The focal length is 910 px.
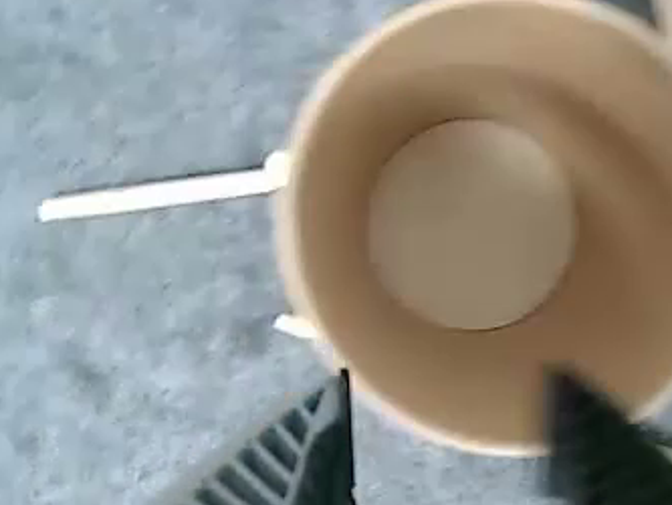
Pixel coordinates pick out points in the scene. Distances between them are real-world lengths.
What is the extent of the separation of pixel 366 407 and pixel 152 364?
0.06 m

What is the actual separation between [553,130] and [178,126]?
99 mm

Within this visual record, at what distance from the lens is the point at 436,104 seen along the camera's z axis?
0.21 metres

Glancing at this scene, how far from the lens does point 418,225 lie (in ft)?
0.78

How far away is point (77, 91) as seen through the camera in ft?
0.83

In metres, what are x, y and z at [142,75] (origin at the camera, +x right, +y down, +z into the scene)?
(-0.050, -0.046, 0.249)

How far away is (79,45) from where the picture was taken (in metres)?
0.25

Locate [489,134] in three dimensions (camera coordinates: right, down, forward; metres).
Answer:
(0.039, -0.030, 0.232)

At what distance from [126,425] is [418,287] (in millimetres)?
90

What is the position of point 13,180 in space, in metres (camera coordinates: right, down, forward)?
(-0.085, -0.019, 0.258)

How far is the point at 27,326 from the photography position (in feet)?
0.85

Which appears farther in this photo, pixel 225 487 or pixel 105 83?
pixel 105 83

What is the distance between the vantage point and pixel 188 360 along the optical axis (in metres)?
0.25

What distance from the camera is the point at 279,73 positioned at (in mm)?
243

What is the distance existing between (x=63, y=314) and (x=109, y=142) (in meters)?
0.05

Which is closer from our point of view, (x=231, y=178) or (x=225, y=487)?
(x=225, y=487)

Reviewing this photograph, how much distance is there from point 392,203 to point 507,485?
0.08 m

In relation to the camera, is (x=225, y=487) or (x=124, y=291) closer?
(x=225, y=487)

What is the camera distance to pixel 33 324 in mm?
260

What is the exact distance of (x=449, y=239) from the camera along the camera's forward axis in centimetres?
23.7
